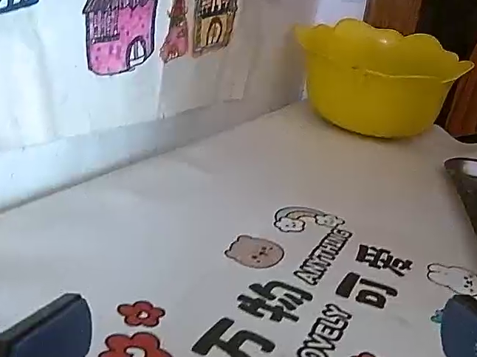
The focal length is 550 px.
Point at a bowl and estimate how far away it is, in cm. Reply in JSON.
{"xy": [374, 87], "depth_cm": 58.2}
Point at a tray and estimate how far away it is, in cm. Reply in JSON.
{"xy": [472, 226], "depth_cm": 40.5}
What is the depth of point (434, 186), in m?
0.516
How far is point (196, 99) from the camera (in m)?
0.500
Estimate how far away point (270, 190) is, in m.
0.434
